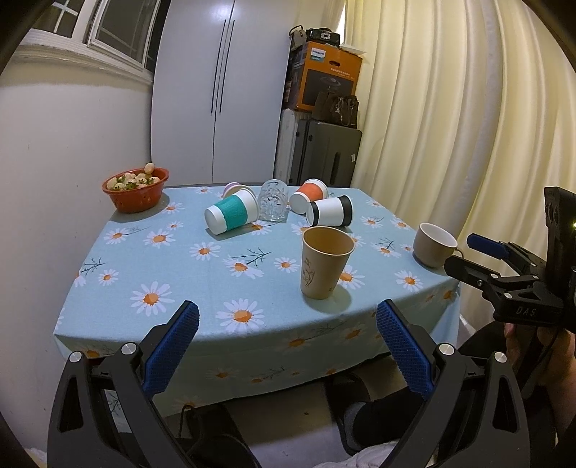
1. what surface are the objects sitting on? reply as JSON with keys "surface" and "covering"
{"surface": "table", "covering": "light blue cloth with daisies"}
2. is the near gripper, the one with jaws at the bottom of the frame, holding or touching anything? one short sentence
No, its jaws are open and empty.
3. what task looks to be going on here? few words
picking up or arranging cups
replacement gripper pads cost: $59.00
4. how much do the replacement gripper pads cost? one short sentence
The replacement gripper pads cost $59.00.
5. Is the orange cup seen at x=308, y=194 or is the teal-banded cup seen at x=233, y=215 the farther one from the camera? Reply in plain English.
The farther one is the orange cup.
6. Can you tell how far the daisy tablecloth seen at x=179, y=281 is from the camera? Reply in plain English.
Its depth is about 0.299 metres.
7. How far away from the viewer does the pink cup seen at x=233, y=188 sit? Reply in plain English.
Roughly 0.452 metres.
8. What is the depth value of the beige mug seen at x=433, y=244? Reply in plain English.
It's 0.383 metres away.
